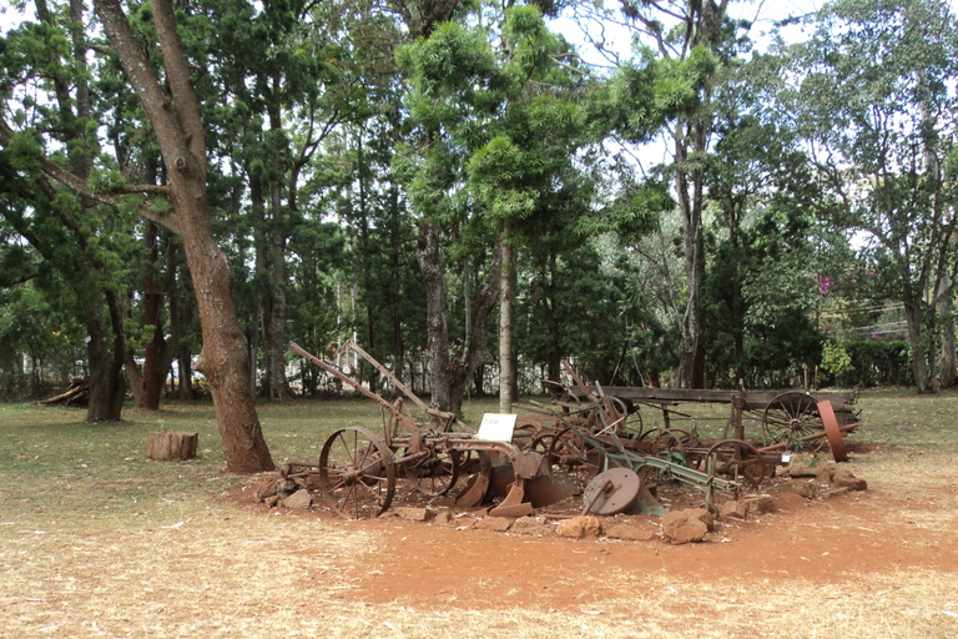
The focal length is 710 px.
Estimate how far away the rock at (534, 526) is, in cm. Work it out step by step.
Opposite edges: (510, 527), (553, 531)
Actual size ~ 36.7 cm
Size in pixels = sqrt((553 - 510)**2 + (531 - 527)**2) = 43 px
Distance from the camera = focal length * actual size / size in pixels = 710 * 36.7 / 43 = 606.0 cm
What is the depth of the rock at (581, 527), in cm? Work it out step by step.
Opposite edges: (554, 530), (602, 525)
Actual size ~ 38.4 cm
Size in pixels = sqrt((602 - 554)**2 + (530 - 525)**2) = 48 px
Distance from the camera = focal length * actual size / size in pixels = 710 * 38.4 / 48 = 568.0 cm
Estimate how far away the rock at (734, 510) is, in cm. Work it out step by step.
Opposite edges: (719, 509), (746, 511)
Actual size ~ 24.6 cm
Size in pixels = sqrt((746 - 719)**2 + (511 - 509)**2) = 27 px
Distance from the camera = focal length * actual size / size in pixels = 710 * 24.6 / 27 = 646.9 cm
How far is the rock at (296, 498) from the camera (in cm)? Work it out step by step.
Opposite edges: (282, 500), (312, 500)
Actual size ~ 29.0 cm
Size in pixels = 312 - 282 = 30 px
Distance from the camera = focal length * actual size / size in pixels = 710 * 29.0 / 30 = 686.3 cm
